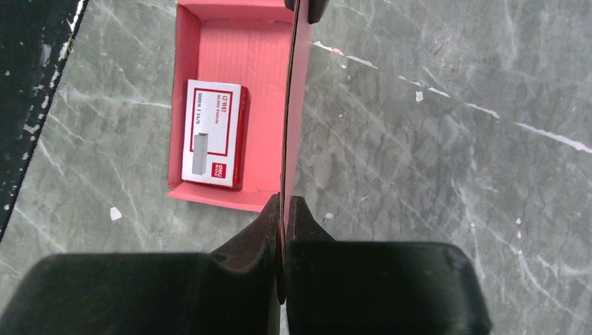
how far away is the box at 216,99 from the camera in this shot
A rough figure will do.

8in

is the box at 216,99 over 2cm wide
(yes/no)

yes

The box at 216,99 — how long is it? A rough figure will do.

3in

